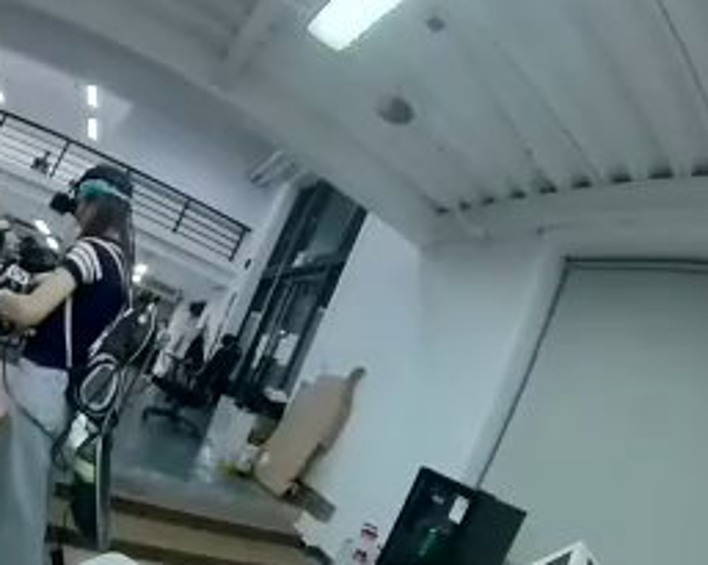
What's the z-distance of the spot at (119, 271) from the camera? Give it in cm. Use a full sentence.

The z-distance from the camera to the spot at (119, 271) is 127.0 cm.

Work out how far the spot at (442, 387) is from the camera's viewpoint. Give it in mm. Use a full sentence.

The spot at (442, 387) appears at a camera distance of 2778 mm.

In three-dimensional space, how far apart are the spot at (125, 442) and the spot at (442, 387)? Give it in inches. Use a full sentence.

A straight line from the spot at (125, 442) to the spot at (442, 387) would be 99.8 in long.

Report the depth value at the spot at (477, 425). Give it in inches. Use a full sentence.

The spot at (477, 425) is at a depth of 94.2 in.

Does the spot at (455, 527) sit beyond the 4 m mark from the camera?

No

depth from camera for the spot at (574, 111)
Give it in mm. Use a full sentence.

From where the picture was taken, the spot at (574, 111) is about 2134 mm away.

